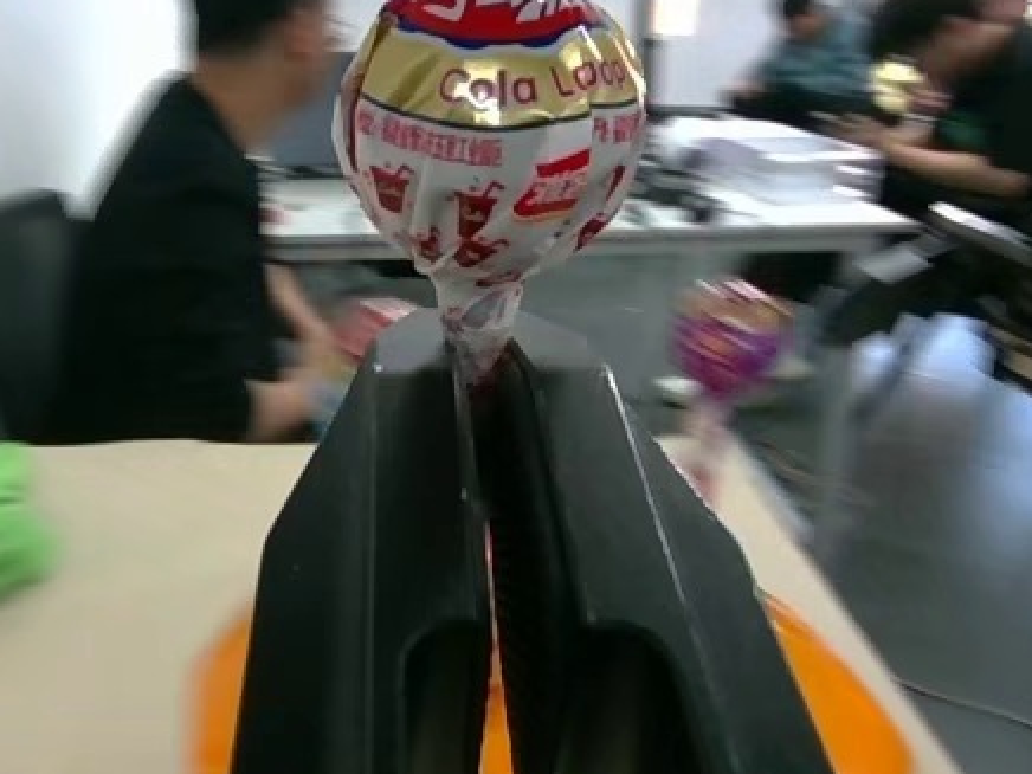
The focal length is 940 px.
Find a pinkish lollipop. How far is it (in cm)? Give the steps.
Pixel: (488, 119)
Opposite edges: (376, 224), (638, 66)
Span in pixels = √((638 − 376)² + (224 − 66)²) = 306 px
Physical span ≈ 2.7 cm
Distance from the camera = focal length × physical span / span in pixels = 940 × 2.7 / 306 = 8.3 cm
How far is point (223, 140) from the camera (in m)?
0.951
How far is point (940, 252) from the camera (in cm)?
29.4
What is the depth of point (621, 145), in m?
0.082
